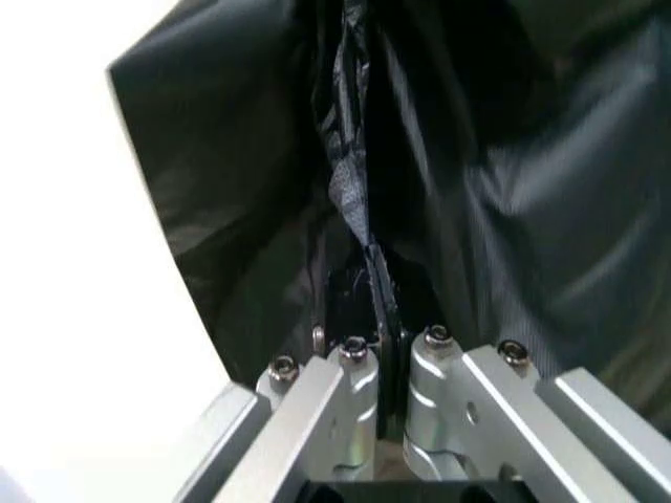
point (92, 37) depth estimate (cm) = 19.9
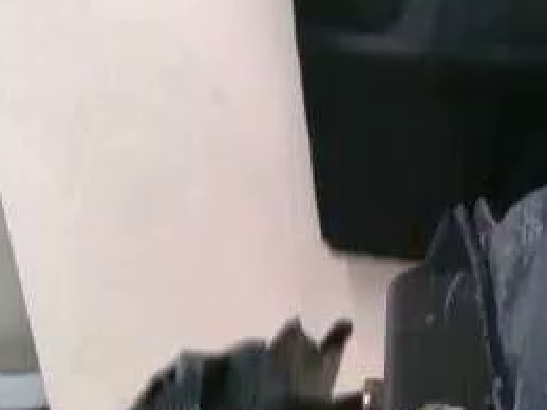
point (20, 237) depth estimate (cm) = 74.2
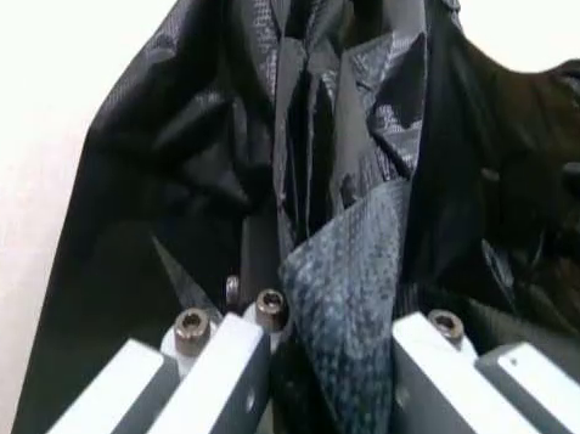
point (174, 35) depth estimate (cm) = 13.4
